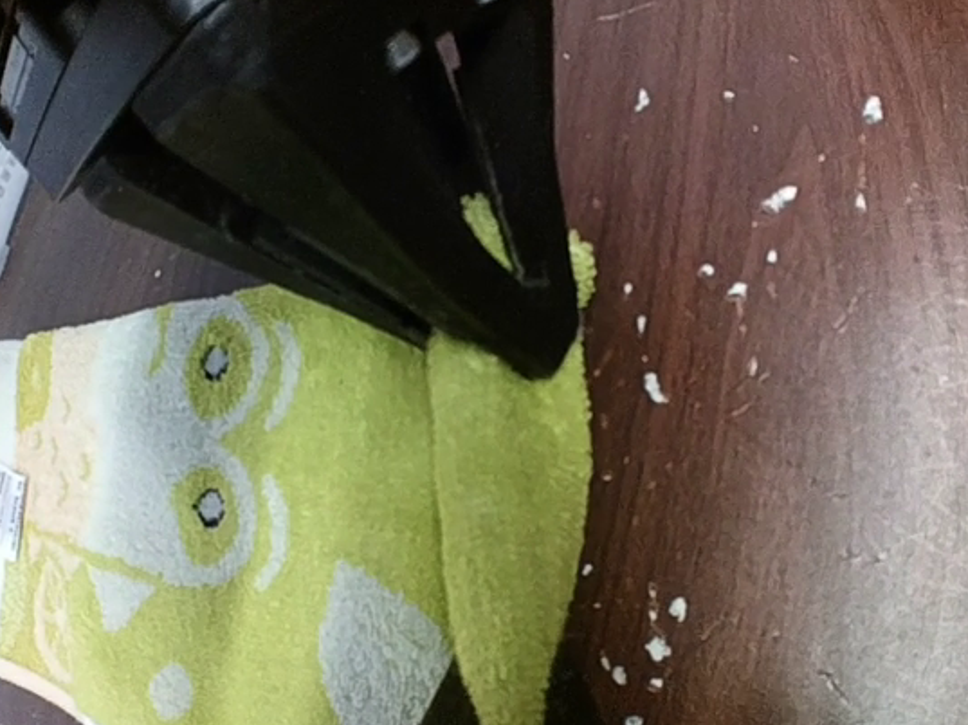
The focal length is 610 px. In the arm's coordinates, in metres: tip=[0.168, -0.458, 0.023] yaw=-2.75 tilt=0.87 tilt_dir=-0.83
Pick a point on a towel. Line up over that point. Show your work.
Towel: at (294, 513)
Going straight down, the gripper lands at: (534, 662)
Error right in the image ≈ -0.049 m
Error up in the image ≈ 0.028 m
Image right, in the arm's axes = (cos(yaw), sin(yaw)) = (cos(-2.75), sin(-2.75)) = (-0.924, -0.382)
Image up, in the arm's axes = (-sin(yaw), cos(yaw)) = (0.382, -0.924)
Move = error right × image right + error up × image up = -0.049 × (-0.924, -0.382) + 0.028 × (0.382, -0.924) = (0.056, -0.007) m
Goal = tip + move = (0.168, -0.458) + (0.056, -0.007) = (0.224, -0.465) m
Distance to move = √(0.056² + (-0.007)²) = 0.056 m
Lined up to begin with (within 0.02 m)? 0.056 ≥ 0.02, so no
